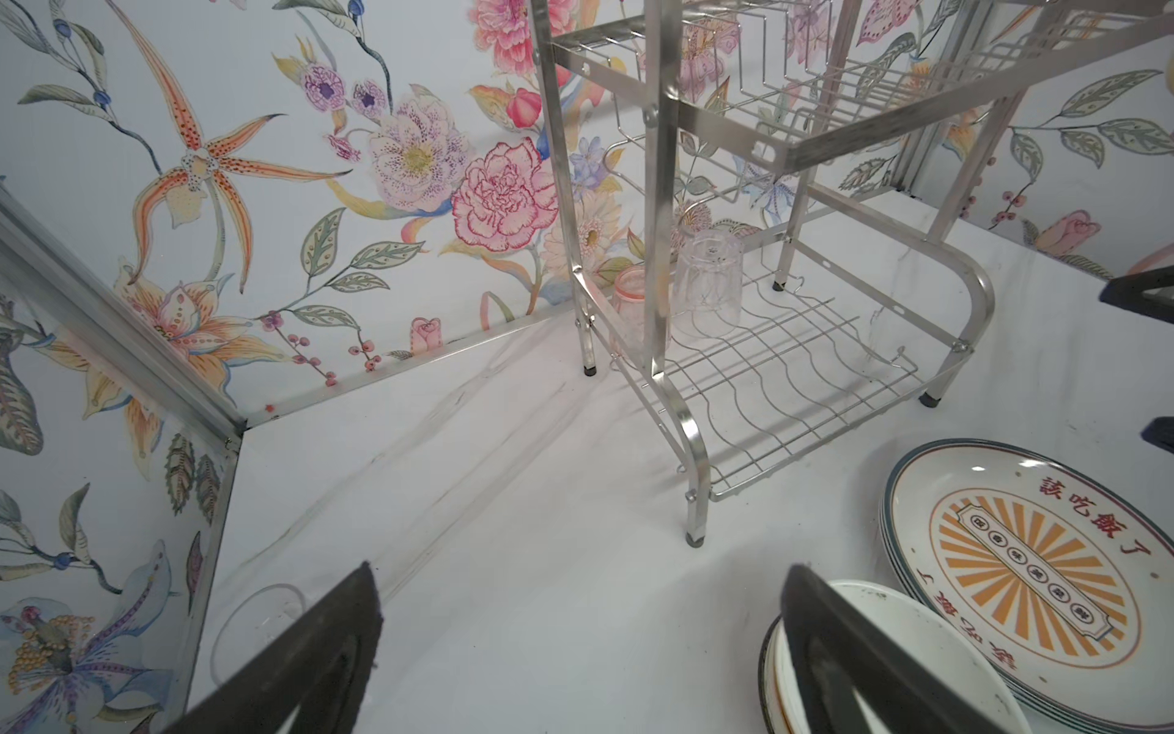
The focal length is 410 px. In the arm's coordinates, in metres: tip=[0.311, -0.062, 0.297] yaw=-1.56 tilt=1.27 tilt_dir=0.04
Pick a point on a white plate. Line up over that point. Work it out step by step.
White plate: pixel (915, 628)
Spot straight below the gripper: below the image
Error right in the image: about 0.187 m
Error up in the image: about 0.040 m
Image right, in the arm's axes = (cos(yaw), sin(yaw)) = (cos(-1.56), sin(-1.56)) = (0.011, -1.000)
Image up, in the arm's axes = (-sin(yaw), cos(yaw)) = (1.000, 0.011)
Move = error right * image right + error up * image up = 0.187 * (0.011, -1.000) + 0.040 * (1.000, 0.011) = (0.042, -0.187) m
Goal = tip + move = (0.311, -0.062) + (0.042, -0.187) = (0.353, -0.249) m
Distance to move = sqrt(0.042^2 + (-0.187)^2) = 0.192 m
Lined up already (within 0.02 m)? 0.192 >= 0.02, so no
